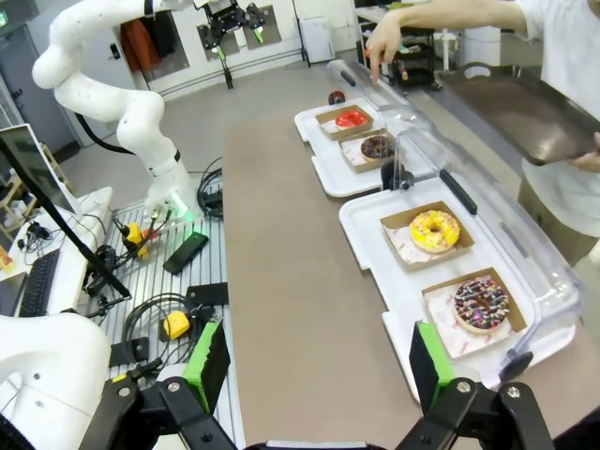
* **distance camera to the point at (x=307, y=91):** 3.234 m
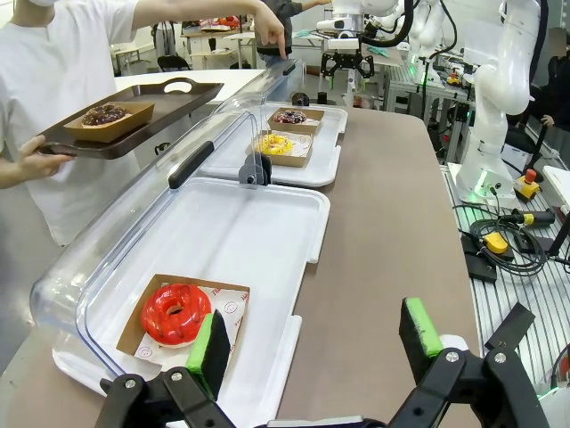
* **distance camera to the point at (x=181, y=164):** 0.330 m
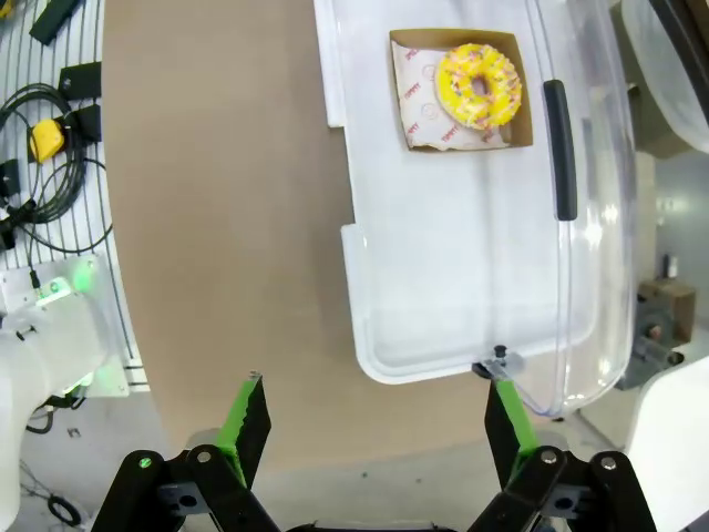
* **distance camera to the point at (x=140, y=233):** 0.400 m
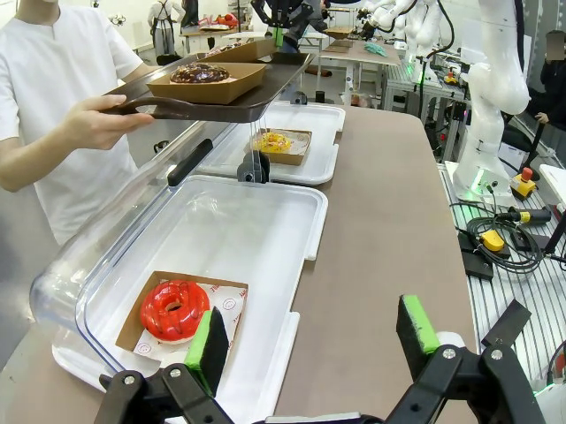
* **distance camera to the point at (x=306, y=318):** 0.413 m
